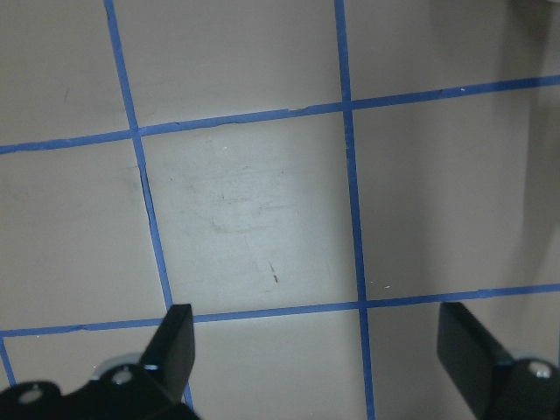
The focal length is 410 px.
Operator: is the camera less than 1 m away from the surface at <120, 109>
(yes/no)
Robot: Yes
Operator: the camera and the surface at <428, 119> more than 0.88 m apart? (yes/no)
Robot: No
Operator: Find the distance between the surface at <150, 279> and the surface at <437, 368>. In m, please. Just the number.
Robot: 0.376
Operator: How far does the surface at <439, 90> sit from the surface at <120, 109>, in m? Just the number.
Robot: 0.350
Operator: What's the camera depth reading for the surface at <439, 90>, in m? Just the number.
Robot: 0.436
